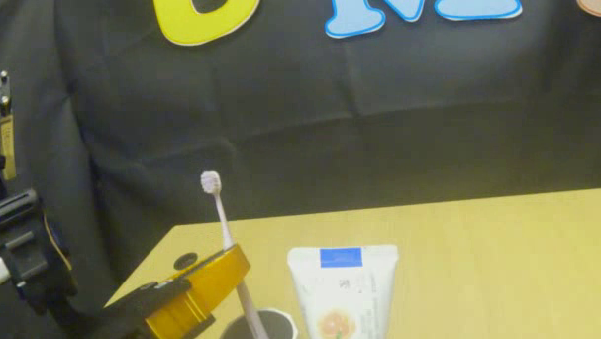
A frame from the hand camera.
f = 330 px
From this vantage point, how far off is point <554, 220>? A rough figure will do.
Answer:
40cm
I'd like the distance from the camera to point <277, 202>. A rough figure will do.
Answer:
75cm
How far away from the viewer does point <507, 144> sit? A rough figure will do.
Answer:
50cm
Point <483, 169>: less than 100cm from camera? Return a boolean.
Answer:
True
What distance is point <466, 202> from the camera at? A rough figure will do.
Answer:
54cm
What is the depth value of point <406, 8>? A rough figure will do.
Answer:
49cm
